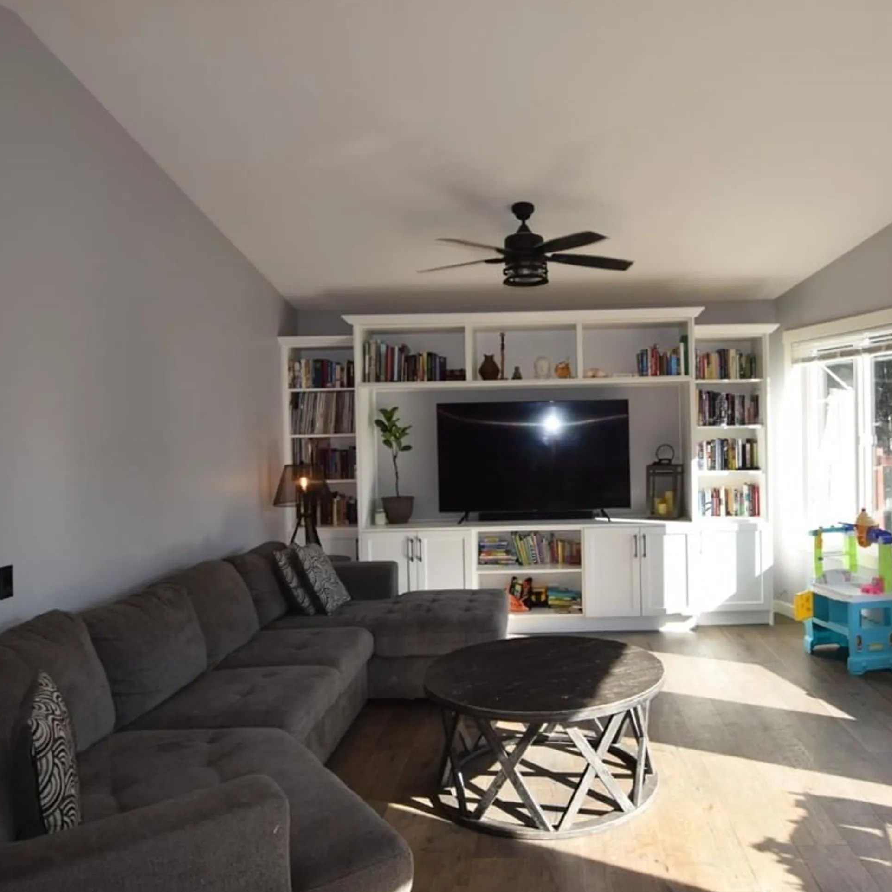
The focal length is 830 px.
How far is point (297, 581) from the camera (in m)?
4.238
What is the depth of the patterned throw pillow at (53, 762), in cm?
184.2
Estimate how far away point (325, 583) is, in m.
4.316
